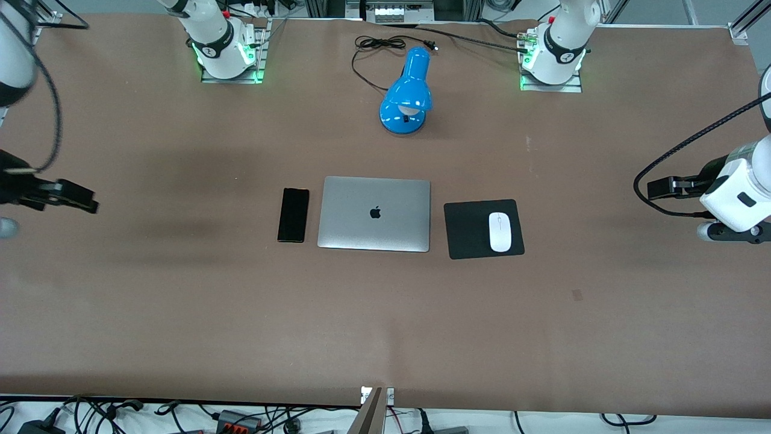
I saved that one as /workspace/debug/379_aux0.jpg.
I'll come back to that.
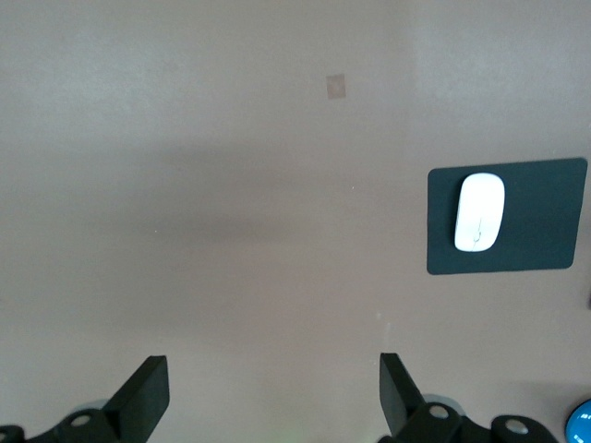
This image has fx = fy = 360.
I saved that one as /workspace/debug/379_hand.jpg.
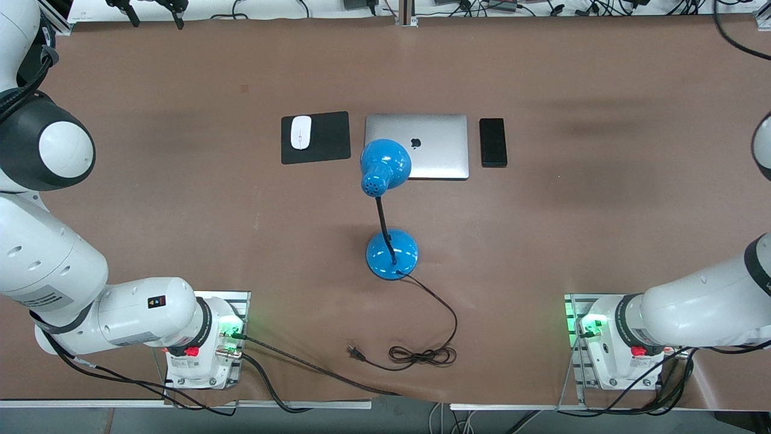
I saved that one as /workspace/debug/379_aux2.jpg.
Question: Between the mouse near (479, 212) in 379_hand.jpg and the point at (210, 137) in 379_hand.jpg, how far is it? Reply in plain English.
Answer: The Euclidean distance from the point at (210, 137) in 379_hand.jpg to the mouse near (479, 212) in 379_hand.jpg measures 389 mm.

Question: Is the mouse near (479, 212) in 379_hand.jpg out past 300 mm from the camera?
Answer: yes

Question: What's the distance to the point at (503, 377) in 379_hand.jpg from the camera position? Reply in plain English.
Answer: The z-distance from the camera to the point at (503, 377) in 379_hand.jpg is 586 mm.

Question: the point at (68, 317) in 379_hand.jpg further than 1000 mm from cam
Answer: no

